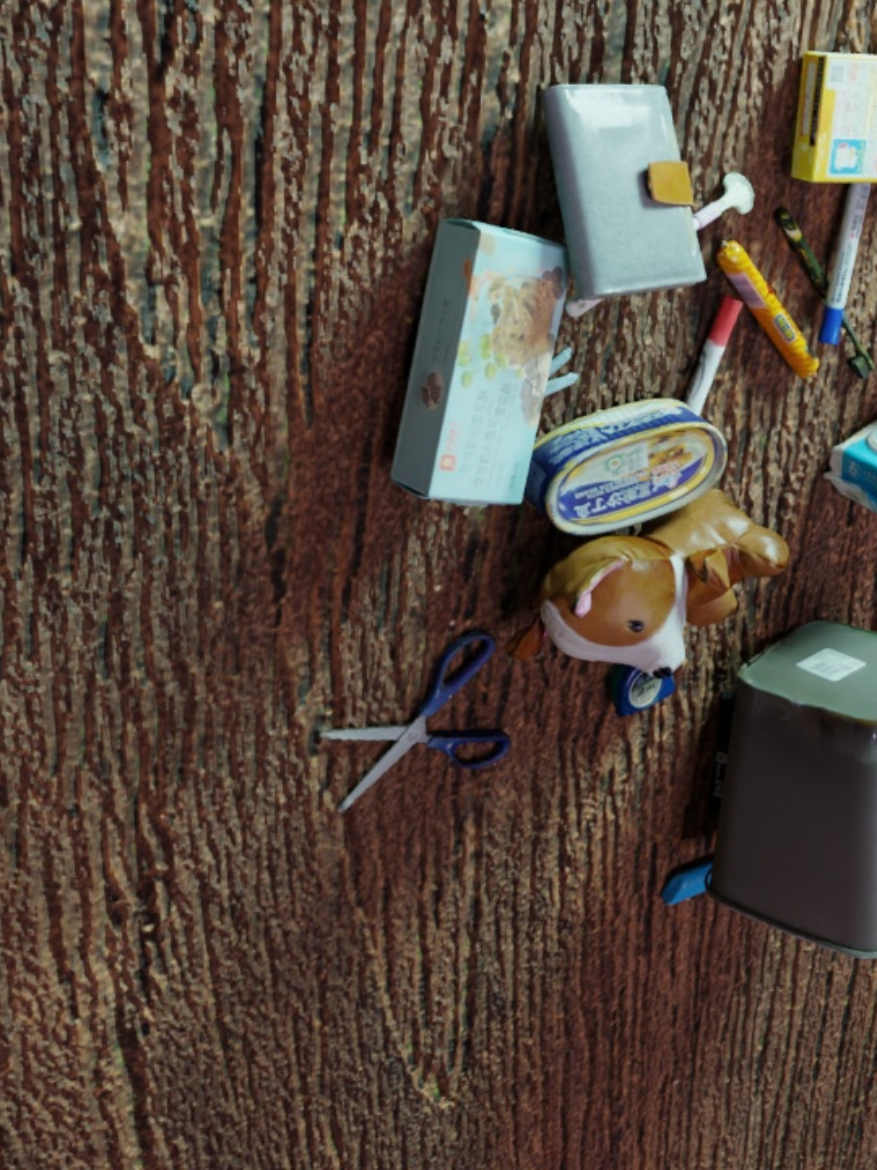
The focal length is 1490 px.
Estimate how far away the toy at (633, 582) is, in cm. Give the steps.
Edge pixels: (531, 657), (710, 490)
Real span parallel to the image plane ≈ 18.0 cm
Span in the image = √((710 − 531)² + (657 − 490)²) = 245 px
Depth = focal length × real span / span in the image = 1490 × 18.0 / 245 = 109.5 cm
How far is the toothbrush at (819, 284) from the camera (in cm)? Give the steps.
Edge pixels: (777, 207), (869, 376)
Real span parallel to the image plane ≈ 14.8 cm
Span in the image = √((869 − 777)² + (376 − 207)²) = 192 px
Depth = focal length × real span / span in the image = 1490 × 14.8 / 192 = 114.9 cm
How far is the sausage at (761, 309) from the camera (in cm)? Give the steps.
Edge pixels: (721, 244), (814, 375)
Real span parallel to the image plane ≈ 12.1 cm
Span in the image = √((814 − 721)² + (375 − 244)²) = 161 px
Depth = focal length × real span / span in the image = 1490 × 12.1 / 161 = 112.0 cm
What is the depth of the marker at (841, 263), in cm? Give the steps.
Edge pixels: (861, 181), (826, 345)
Real span parallel to the image plane ≈ 12.7 cm
Span in the image = √((861 − 826)² + (345 − 181)²) = 168 px
Depth = focal length × real span / span in the image = 1490 × 12.7 / 168 = 112.6 cm
